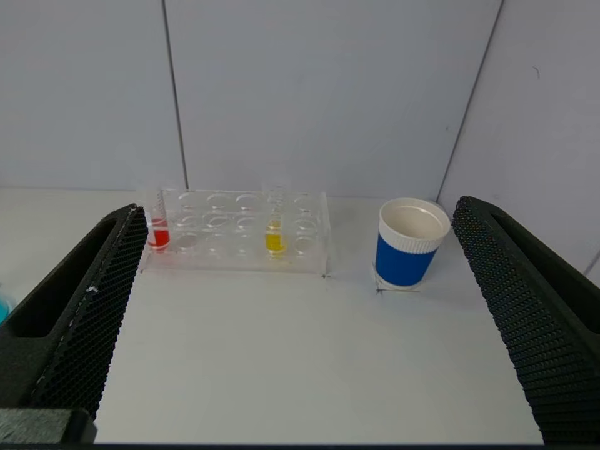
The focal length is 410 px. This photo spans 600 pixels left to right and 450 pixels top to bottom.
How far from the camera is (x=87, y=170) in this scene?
60.8 centimetres

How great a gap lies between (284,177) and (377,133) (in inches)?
5.91

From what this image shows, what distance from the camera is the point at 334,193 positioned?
0.649 m

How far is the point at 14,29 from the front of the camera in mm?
479

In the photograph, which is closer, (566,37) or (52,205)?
(566,37)

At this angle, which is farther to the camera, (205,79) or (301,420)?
(205,79)

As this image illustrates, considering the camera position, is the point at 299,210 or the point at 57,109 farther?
the point at 57,109

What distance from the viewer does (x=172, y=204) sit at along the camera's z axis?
0.493m

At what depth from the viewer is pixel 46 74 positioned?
1.686 ft

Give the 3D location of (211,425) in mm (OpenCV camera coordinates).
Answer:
(-80, 180, 356)

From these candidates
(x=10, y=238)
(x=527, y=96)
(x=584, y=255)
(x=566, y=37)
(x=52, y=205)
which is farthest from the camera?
(x=52, y=205)

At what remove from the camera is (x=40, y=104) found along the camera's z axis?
539 mm

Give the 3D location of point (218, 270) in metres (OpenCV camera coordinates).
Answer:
(-0.104, 0.058, 0.508)

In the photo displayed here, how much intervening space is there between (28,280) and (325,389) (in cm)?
37.5

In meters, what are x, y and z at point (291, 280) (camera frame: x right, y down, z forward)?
(-0.012, 0.068, 0.503)

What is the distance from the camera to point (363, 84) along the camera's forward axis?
54.5 cm

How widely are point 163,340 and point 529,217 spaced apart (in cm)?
40.4

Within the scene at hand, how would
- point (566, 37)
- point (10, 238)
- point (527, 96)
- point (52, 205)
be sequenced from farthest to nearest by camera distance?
point (52, 205), point (10, 238), point (527, 96), point (566, 37)

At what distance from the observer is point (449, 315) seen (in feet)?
1.564

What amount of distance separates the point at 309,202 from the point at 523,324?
424 millimetres

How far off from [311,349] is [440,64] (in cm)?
38.8

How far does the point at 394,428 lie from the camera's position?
1.212 feet

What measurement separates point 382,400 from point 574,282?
1.098 ft
